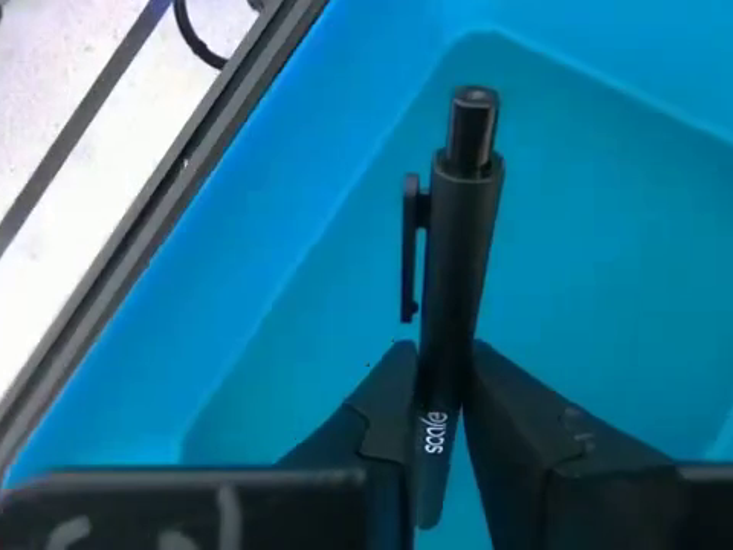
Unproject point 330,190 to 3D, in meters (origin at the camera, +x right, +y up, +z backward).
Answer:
(-0.014, 0.034, -0.202)

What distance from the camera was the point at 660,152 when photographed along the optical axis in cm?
17.9

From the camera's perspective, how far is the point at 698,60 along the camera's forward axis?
15.4 cm

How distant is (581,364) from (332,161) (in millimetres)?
121

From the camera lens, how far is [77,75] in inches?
54.20

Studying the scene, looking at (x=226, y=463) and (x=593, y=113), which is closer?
(x=593, y=113)

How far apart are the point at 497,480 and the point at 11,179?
65.68 inches

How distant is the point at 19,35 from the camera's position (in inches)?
57.10

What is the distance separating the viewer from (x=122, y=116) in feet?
4.36

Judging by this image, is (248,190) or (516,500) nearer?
(516,500)

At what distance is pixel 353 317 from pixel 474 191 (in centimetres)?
14.0

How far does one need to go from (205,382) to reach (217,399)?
0.037 ft

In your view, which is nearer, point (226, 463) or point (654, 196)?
point (654, 196)

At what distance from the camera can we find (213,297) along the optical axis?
7.21 inches

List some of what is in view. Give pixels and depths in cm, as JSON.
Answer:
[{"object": "black pen", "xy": [449, 275], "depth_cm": 7.7}]

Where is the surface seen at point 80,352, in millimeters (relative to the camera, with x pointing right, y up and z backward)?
(-131, -35, -233)

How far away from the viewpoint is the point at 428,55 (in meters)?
0.20

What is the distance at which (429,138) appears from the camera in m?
0.21
